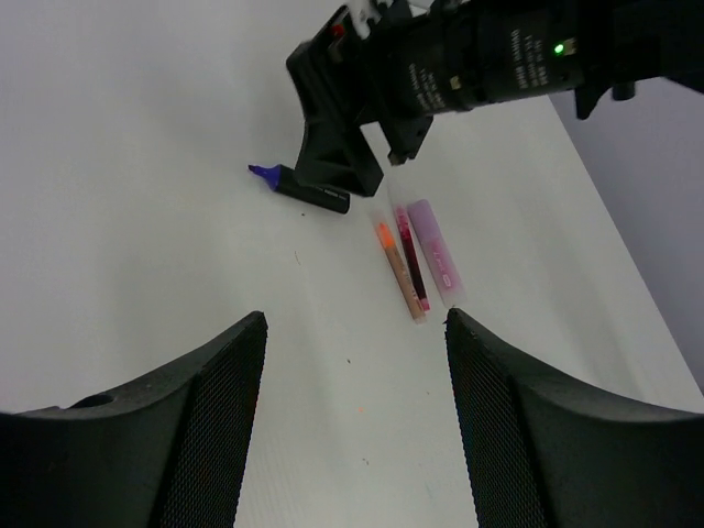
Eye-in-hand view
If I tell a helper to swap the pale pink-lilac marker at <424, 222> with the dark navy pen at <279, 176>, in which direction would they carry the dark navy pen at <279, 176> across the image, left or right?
right
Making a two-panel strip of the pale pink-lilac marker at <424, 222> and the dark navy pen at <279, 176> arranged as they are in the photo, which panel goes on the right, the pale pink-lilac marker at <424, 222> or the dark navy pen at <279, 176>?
the pale pink-lilac marker
